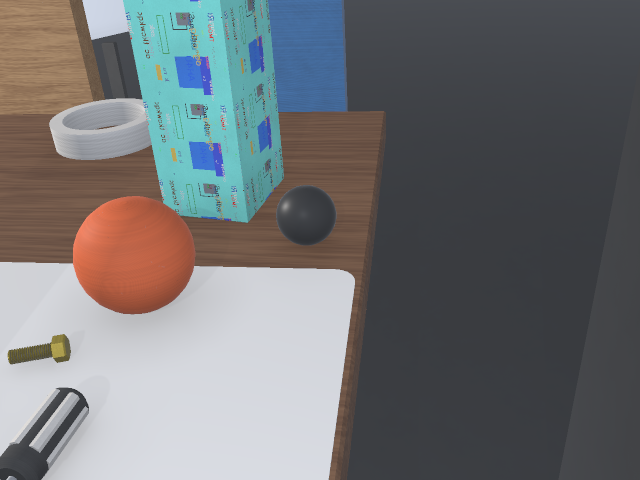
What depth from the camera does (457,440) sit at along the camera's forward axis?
1094mm

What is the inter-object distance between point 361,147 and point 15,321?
318mm

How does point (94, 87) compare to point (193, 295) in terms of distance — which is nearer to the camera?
point (193, 295)

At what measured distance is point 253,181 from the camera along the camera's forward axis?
1.530 ft

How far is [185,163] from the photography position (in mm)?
455

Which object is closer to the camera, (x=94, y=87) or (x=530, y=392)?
(x=530, y=392)

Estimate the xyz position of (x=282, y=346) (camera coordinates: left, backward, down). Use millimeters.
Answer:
(20, -344, 56)

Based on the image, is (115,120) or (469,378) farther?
(469,378)

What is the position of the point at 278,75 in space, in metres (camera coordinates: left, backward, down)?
(0.149, -2.331, -0.590)

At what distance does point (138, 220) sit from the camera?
0.343m

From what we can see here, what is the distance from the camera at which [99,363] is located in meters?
0.341

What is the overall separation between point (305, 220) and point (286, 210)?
0.047 ft

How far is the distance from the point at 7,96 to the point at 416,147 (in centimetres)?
126.1

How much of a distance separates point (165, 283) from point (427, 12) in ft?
13.044

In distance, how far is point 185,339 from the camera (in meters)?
0.354

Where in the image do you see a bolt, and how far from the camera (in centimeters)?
[42,352], 33.9 centimeters

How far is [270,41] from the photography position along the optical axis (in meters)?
0.469

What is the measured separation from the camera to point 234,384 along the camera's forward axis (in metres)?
0.321
